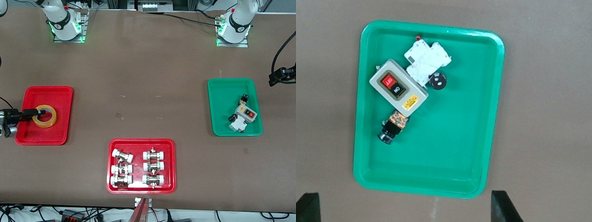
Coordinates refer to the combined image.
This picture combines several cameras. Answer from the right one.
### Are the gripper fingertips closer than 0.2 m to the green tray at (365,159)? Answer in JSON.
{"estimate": false}

